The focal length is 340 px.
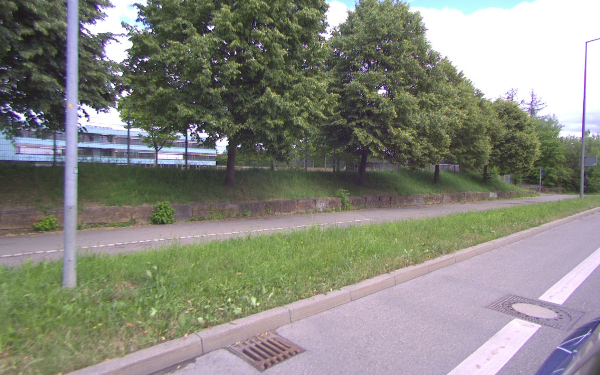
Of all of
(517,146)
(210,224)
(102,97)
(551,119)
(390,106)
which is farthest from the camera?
(551,119)

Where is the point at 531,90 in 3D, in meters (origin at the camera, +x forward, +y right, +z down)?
(53.81, 35.96, -14.48)

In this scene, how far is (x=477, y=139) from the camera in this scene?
940 inches

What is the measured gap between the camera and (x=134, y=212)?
10.9 metres

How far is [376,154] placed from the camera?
16757 mm

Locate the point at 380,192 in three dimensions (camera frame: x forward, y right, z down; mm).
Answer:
(19769, 4592, 289)

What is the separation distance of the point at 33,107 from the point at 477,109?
24.0 metres

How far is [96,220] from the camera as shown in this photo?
401 inches

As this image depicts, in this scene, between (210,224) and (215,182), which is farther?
(215,182)

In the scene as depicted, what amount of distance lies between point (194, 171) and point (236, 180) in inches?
74.0

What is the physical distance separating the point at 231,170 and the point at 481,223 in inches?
379

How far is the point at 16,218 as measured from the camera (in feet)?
29.5

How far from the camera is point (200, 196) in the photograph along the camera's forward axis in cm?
1307

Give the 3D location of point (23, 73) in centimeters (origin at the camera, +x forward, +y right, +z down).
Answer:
(720, -598, -238)

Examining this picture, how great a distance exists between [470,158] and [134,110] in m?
21.4

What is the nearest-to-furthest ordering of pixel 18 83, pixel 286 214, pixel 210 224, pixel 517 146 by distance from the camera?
1. pixel 18 83
2. pixel 210 224
3. pixel 286 214
4. pixel 517 146

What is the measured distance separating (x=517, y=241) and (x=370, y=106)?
33.4 feet

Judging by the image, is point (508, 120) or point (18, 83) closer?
point (18, 83)

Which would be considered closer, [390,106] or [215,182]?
[215,182]

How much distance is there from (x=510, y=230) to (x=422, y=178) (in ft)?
56.1

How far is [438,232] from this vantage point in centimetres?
831

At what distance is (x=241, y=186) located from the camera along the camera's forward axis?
1490 centimetres

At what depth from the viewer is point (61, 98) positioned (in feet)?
31.9
